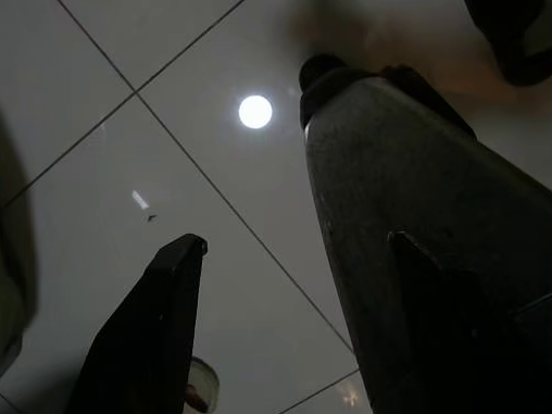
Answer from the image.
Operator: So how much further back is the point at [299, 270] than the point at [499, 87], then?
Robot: 11.1 centimetres.
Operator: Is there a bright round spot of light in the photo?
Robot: Yes, there is a bright round white spot of light near the top.
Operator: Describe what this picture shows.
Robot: Two dark gripper fingers point over a shiny, pale floor with dark grout lines, with a large dark grey object on the right and a bright round reflection near the top.
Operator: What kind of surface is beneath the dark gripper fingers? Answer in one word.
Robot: Tile
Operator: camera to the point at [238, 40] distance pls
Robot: 58.3 centimetres.
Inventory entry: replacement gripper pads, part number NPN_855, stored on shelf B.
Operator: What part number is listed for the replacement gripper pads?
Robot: The part number listed is NPN_855.
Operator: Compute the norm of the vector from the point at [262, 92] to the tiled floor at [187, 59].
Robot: 11.5 centimetres.
